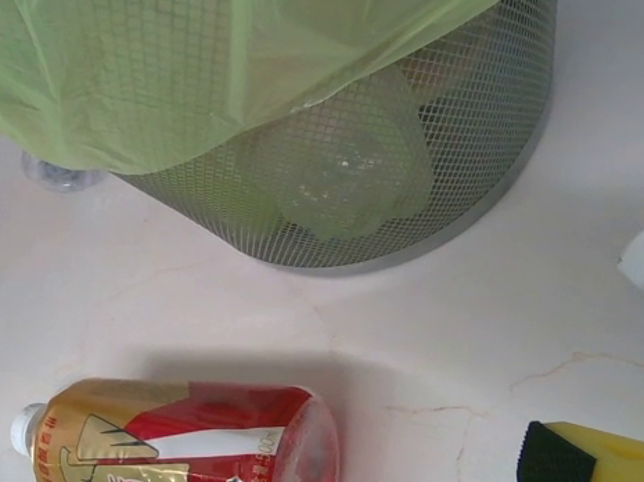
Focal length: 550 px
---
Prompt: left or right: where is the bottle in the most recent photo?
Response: Left.

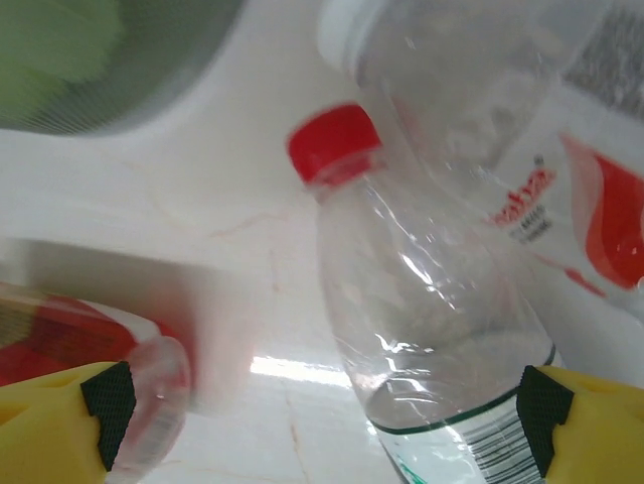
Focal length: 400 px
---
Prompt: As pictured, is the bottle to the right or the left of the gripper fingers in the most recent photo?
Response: Right.

